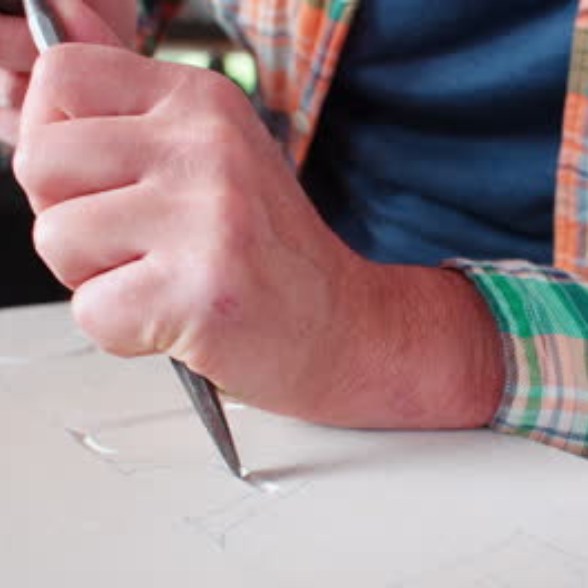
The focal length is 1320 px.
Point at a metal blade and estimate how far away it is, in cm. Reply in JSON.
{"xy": [210, 415], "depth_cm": 46.6}
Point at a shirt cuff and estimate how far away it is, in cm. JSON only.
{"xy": [564, 361], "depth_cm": 52.1}
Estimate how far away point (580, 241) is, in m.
0.679
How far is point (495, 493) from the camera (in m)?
0.460
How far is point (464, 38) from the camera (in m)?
0.694
